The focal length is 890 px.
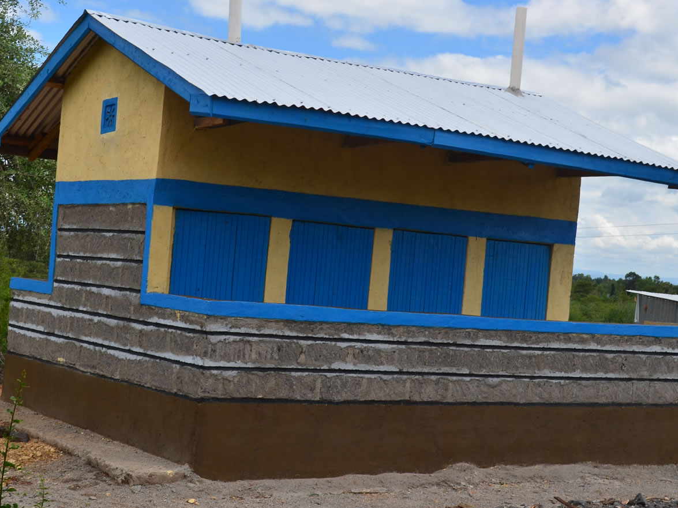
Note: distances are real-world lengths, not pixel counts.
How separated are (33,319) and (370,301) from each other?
405 cm

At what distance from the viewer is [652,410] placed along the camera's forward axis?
9434 mm

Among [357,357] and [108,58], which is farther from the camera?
[108,58]

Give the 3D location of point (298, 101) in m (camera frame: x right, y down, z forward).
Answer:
(-0.35, -1.31, 7.68)

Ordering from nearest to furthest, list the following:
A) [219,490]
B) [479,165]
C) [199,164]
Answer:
[219,490] < [199,164] < [479,165]

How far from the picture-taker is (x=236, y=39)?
10647 mm

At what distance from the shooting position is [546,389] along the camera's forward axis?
8.82 metres

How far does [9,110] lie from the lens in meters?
11.0

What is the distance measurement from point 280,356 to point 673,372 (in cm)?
451

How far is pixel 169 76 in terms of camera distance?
786 centimetres

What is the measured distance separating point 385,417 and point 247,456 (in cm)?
132

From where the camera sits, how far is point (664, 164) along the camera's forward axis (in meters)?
9.72

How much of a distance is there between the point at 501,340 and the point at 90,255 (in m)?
4.40

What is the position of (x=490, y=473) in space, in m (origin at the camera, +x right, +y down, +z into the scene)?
(1.42, 2.06, 8.41)

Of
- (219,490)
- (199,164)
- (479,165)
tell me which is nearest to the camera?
(219,490)

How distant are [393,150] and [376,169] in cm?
29

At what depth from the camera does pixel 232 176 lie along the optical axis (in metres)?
8.79

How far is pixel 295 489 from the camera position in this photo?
7.45 meters

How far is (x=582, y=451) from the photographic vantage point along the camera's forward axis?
9075mm

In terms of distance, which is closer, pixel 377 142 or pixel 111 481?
pixel 111 481

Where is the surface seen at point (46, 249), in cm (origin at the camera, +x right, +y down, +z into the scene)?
(-525, -7, 1593)

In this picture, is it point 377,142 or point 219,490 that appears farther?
point 377,142

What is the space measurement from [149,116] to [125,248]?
1321 millimetres
